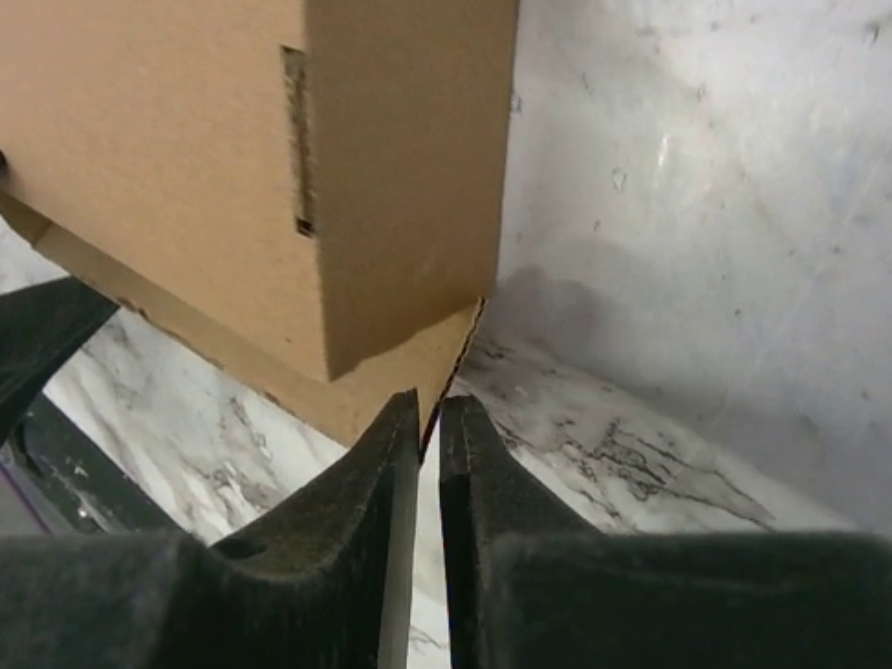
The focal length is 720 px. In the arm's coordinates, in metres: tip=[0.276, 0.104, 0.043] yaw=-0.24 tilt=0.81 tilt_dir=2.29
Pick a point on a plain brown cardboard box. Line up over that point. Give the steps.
Plain brown cardboard box: at (235, 76)
Spot straight below the gripper: (521, 348)
Offset right in the image ≈ -0.022 m
Offset up in the image ≈ 0.065 m
Image right, in the arm's axes = (cos(yaw), sin(yaw)) = (cos(-0.24), sin(-0.24)) = (0.971, -0.238)
Image up, in the arm's axes = (-sin(yaw), cos(yaw)) = (0.238, 0.971)
Move = offset right × image right + offset up × image up = -0.022 × (0.971, -0.238) + 0.065 × (0.238, 0.971) = (-0.006, 0.068) m
Target = tip + move = (0.276, 0.104) + (-0.006, 0.068) = (0.270, 0.172) m
Distance to move = √((-0.006)² + 0.068²) = 0.068 m
Lined up before moving (within 0.02 m)? 0.068 ≥ 0.02, so no
